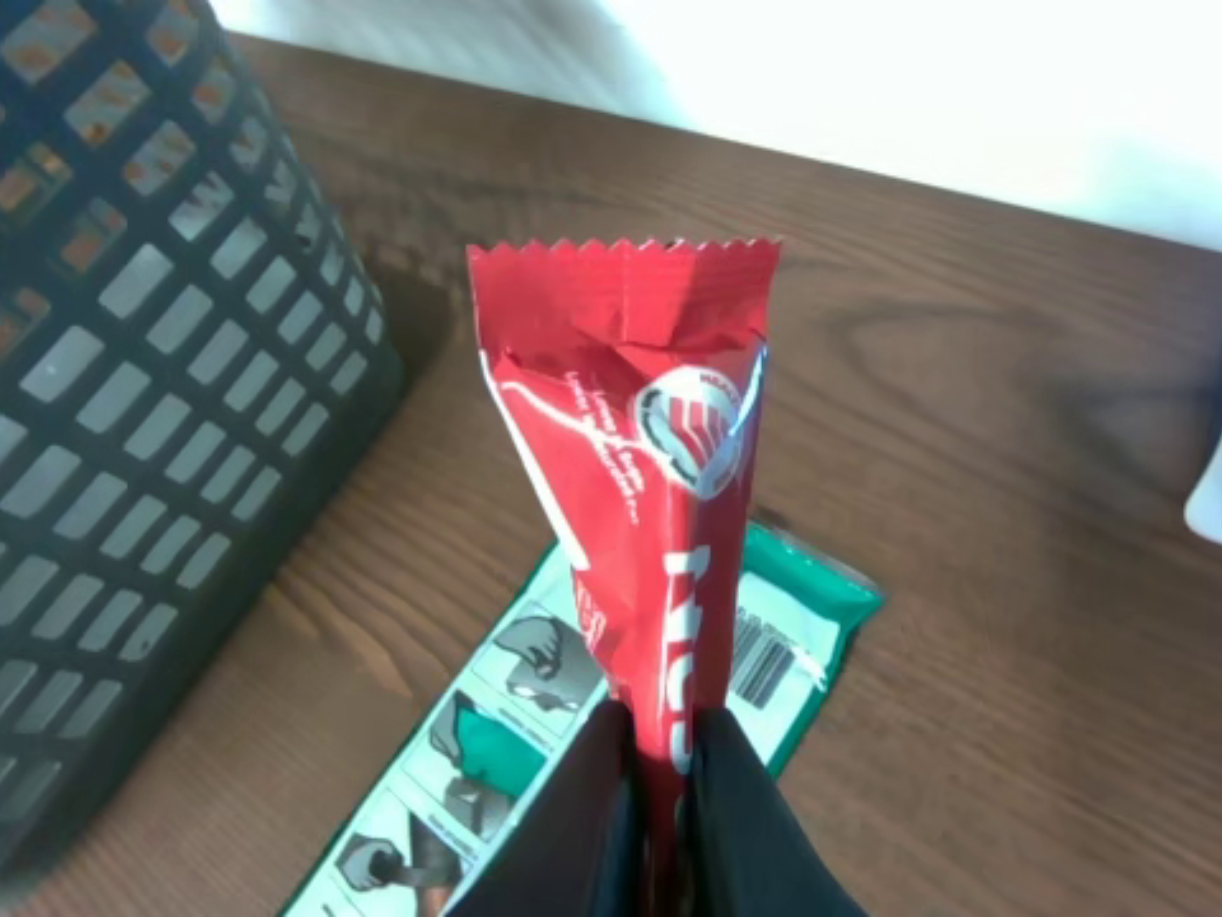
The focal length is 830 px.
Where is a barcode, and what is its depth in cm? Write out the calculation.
Pixel: (762, 661)
Edges: (757, 707), (766, 626)
Span in pixels = √((766 − 757)² + (707 − 626)²) = 81 px
Real span ≈ 3.2 cm
Distance from the camera = focal length × real span / span in pixels = 830 × 3.2 / 81 = 32.8 cm
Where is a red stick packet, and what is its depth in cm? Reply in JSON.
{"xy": [619, 327], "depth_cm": 8.4}
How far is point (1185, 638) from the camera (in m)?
0.311
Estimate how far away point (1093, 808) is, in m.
0.293
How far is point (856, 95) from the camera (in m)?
0.418
